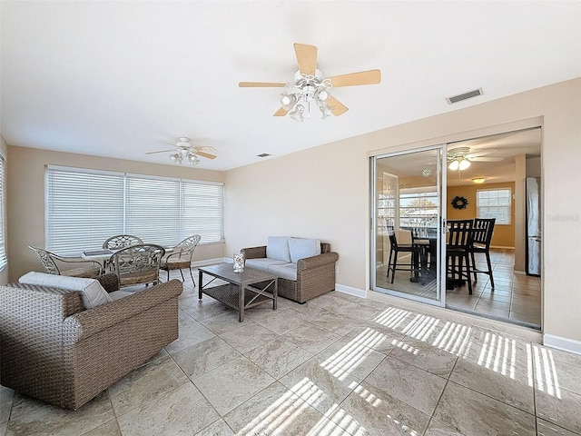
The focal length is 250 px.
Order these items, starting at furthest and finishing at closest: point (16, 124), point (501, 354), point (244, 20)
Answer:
point (16, 124) > point (501, 354) > point (244, 20)

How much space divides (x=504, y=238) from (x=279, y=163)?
864 cm

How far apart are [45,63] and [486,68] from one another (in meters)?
3.76

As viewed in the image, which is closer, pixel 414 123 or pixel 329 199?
pixel 414 123

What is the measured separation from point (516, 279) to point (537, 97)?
147 inches

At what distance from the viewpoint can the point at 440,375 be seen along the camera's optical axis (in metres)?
1.97

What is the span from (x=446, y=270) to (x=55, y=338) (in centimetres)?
391

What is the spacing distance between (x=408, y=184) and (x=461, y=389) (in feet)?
8.90

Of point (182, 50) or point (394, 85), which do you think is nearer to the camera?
point (182, 50)

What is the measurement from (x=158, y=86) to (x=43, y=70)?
0.89 metres

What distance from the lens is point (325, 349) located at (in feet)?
7.73

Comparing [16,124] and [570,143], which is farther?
[16,124]

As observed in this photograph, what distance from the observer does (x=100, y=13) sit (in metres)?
1.55

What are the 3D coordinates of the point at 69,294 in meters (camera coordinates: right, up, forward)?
(-1.41, -0.49, 1.56)

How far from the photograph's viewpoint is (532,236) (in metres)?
4.82

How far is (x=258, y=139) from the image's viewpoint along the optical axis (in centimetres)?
415

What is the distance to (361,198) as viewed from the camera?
3883 mm

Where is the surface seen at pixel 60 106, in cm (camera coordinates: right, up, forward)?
(-265, 128, 282)

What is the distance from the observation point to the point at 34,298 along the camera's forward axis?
1.58 metres

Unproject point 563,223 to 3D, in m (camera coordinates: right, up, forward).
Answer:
(2.62, -0.06, 2.36)

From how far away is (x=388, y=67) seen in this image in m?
2.13

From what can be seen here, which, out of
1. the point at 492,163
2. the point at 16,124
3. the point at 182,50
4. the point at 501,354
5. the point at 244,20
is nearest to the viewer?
the point at 244,20

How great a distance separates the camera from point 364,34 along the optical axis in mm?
1756
